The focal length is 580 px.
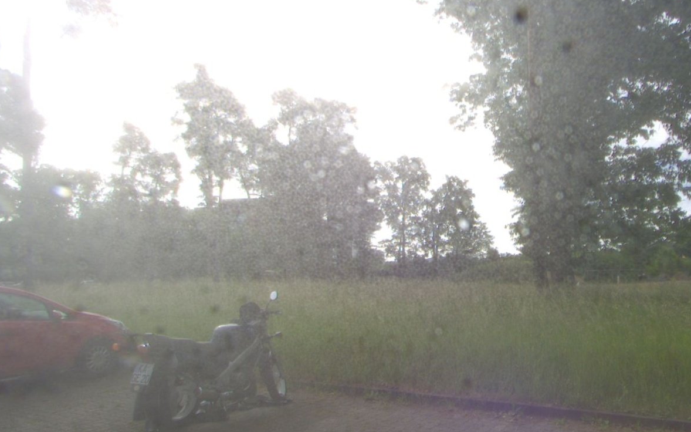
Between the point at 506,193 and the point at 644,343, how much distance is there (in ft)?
76.7

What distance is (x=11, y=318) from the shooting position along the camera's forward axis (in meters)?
8.35

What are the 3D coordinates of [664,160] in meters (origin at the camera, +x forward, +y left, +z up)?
(25.17, -14.62, 2.51)

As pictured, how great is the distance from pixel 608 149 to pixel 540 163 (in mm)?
10700

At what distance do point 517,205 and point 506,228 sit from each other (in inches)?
118

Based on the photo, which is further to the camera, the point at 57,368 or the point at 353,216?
the point at 353,216

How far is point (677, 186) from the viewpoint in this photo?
25870 millimetres

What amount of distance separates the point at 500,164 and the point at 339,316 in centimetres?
2541

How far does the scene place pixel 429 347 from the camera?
293 inches

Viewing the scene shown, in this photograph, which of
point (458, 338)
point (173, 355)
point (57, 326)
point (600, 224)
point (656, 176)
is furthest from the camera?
point (600, 224)

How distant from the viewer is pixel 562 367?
21.2 ft

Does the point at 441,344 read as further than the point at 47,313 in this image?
No

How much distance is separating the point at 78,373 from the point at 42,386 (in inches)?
41.2

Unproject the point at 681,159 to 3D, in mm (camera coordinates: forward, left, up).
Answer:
(25240, -15505, 2578)

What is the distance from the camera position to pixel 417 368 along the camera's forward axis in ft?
23.4

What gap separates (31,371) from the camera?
858 centimetres

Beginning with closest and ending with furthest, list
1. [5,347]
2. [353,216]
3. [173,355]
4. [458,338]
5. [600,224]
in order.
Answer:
[173,355] < [458,338] < [5,347] < [600,224] < [353,216]

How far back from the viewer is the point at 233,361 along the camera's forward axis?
20.7ft

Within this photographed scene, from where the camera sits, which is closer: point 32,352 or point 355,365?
point 355,365

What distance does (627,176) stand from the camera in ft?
79.5

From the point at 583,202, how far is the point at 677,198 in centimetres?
596

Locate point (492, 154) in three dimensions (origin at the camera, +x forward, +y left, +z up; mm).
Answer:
(28854, -7457, 2994)

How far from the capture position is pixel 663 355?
6.22m
